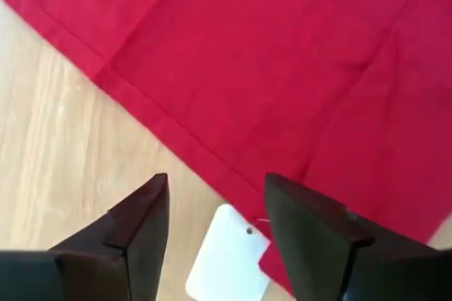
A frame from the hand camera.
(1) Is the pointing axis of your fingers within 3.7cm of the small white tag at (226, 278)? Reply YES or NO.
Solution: NO
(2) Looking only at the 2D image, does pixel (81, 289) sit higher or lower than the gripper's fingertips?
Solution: Lower
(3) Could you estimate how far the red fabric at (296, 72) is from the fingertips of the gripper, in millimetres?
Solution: Roughly 82mm
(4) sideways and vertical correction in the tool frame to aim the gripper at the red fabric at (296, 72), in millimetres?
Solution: 46mm right / 35mm up
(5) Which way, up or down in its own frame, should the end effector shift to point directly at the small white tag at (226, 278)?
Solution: Down
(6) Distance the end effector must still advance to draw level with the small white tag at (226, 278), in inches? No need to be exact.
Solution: Roughly 1in
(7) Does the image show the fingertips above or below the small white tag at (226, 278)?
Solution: Above
